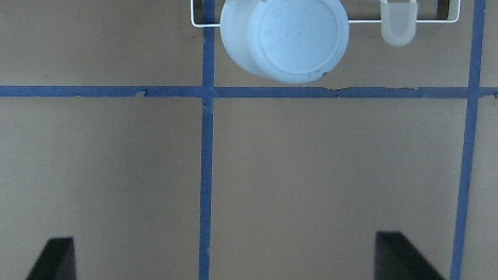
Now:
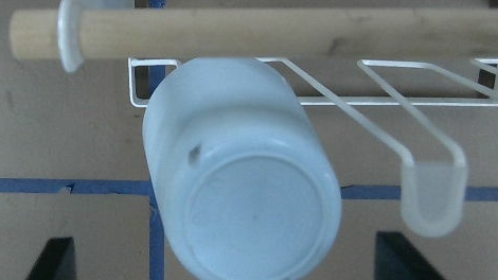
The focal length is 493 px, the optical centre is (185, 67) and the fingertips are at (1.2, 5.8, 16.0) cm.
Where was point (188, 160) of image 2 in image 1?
[261, 0]
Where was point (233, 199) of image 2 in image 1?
[287, 22]
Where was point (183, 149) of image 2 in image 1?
out of view
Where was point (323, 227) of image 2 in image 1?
[338, 39]
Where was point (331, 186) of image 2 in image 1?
[341, 14]
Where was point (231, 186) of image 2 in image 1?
[286, 14]
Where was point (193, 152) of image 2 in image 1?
out of view
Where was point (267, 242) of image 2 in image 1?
[306, 48]
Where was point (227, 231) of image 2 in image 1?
[283, 41]
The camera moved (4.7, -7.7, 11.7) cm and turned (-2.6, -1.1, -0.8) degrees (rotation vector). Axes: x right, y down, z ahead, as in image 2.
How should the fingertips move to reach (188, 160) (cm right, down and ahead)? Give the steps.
Same point in image 1: (261, 0)
Lens distortion: small
Corrected for the turn = (261, 0) rotated by (2.6, 1.1, 0.8) degrees = (272, -22)
Parallax in y = -22 - 160 = -182 px
Pixels from centre = -22 - 67 = -89 px
Depth = (focal length × move down - pixels from centre × move ahead) / parallax = (493 × (-7.7) - (-89) × 11.7) / (-182) = (-3796.1 - (-1041.3)) / (-182) = -2754.8 / (-182) = 15.1 cm
Right of the camera = (x - centre x) × depth / focal length = (188 - 185) × 15.1 / 493 = 0.1 cm
Down from the camera = (y - centre y) × depth / focal length = (160 - 67) × 15.1 / 493 = 2.8 cm
From the fingertips = (right, down, depth) - fingertips = (0.1, 2.8, 15.1) - (1.2, 5.8, 16.0) = (-1.1, -3.0, -0.9) cm
Would the fingertips close on that exact spot? no
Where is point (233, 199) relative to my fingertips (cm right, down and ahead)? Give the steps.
Same point in image 1: (287, 22)
Lens distortion: small
Corrected for the turn = (287, 22) rotated by (2.6, 1.1, 0.8) degrees = (298, 1)
Parallax in y = 1 - 199 = -198 px
Pixels from centre = 1 - 67 = -66 px
Depth = (focal length × move down - pixels from centre × move ahead) / parallax = (493 × (-7.7) - (-66) × 11.7) / (-198) = (-3796.1 - (-772.2)) / (-198) = -3023.9 / (-198) = 15.3 cm
Right of the camera = (x - centre x) × depth / focal length = (233 - 185) × 15.3 / 493 = 1.5 cm
Down from the camera = (y - centre y) × depth / focal length = (199 - 67) × 15.3 / 493 = 4.1 cm
From the fingertips = (right, down, depth) - fingertips = (1.5, 4.1, 15.3) - (1.2, 5.8, 16.0) = (0.3, -1.7, -0.7) cm
Would the fingertips close on that exact spot? maybe
